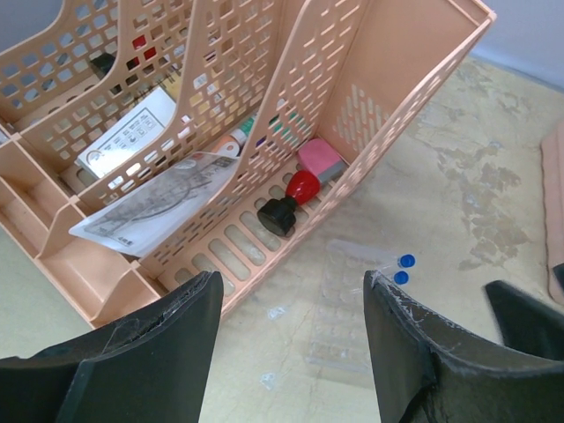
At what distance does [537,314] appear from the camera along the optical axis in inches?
7.03

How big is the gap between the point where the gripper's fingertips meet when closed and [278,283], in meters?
0.285

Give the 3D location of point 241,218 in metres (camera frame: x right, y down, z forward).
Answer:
(-0.046, 0.009, 0.445)

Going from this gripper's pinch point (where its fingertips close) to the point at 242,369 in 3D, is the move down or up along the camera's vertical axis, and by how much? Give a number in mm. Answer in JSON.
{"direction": "down", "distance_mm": 139}

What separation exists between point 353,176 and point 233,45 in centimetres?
16.0

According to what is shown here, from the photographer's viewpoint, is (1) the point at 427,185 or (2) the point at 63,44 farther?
(1) the point at 427,185

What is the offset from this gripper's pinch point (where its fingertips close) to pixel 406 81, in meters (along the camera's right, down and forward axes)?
(0.098, -0.133, 0.154)

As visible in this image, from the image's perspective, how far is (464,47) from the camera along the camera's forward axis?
21.3 centimetres

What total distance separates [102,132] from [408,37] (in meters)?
0.337

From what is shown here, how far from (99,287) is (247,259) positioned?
0.490 ft

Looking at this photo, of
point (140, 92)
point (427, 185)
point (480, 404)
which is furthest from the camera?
point (427, 185)

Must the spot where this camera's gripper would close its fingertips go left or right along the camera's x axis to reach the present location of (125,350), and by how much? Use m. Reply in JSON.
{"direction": "left", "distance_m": 0.034}

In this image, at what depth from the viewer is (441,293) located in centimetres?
44.5

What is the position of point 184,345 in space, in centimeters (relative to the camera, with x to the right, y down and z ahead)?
(-2.6, 3.6, 10.4)

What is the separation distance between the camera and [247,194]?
0.438 m

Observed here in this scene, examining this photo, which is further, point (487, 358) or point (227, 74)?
point (227, 74)

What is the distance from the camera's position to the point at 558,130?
0.490 m

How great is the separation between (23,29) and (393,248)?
0.515m

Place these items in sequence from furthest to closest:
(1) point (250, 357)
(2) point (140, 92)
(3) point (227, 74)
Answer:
1. (2) point (140, 92)
2. (1) point (250, 357)
3. (3) point (227, 74)

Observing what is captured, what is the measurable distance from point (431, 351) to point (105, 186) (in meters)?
0.350

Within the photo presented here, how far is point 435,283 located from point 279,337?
19.9cm

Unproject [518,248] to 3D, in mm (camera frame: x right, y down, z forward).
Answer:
(313, 48, 474)

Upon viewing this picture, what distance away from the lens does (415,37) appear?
0.269 m

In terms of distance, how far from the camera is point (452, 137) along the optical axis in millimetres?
516

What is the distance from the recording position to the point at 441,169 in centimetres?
49.7

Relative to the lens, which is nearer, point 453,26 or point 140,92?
point 453,26

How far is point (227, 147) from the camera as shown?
0.441 m
